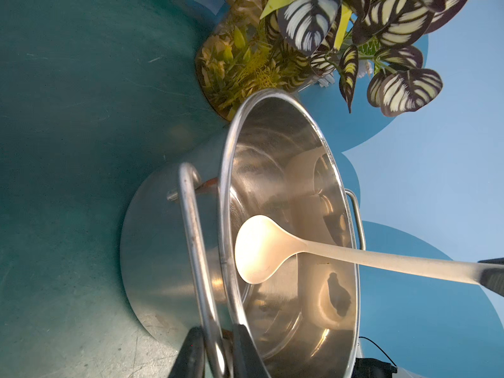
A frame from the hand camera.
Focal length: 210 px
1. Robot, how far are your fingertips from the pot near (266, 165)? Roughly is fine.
I'd put it at 22 cm.
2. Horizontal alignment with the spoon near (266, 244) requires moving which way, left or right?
Right, no doubt.
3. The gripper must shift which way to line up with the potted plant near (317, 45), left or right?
It's right for the potted plant near (317, 45).
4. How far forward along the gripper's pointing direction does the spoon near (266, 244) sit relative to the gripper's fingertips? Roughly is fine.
Approx. 16 cm.
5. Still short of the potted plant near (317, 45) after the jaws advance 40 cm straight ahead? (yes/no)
no
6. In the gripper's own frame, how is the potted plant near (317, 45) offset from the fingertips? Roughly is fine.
The gripper should go 9 cm right, 12 cm up and 17 cm forward.
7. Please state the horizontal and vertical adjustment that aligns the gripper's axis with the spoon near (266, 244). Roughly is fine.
Aligning the claw with the spoon near (266, 244) in the gripper's own frame takes 6 cm right and 9 cm down.
